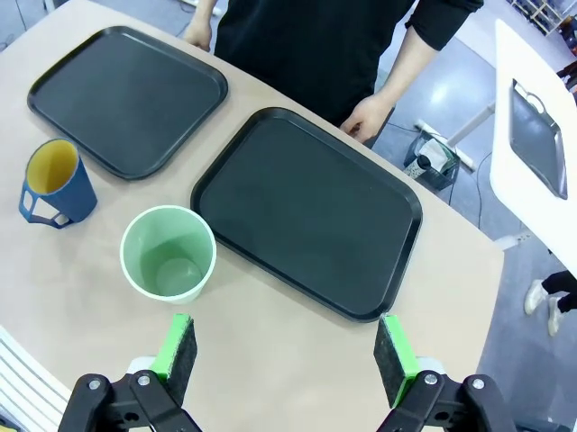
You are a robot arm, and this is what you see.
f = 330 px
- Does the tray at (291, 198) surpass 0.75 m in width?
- nope
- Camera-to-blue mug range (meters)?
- 0.365 m
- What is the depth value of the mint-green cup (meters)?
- 0.369 m
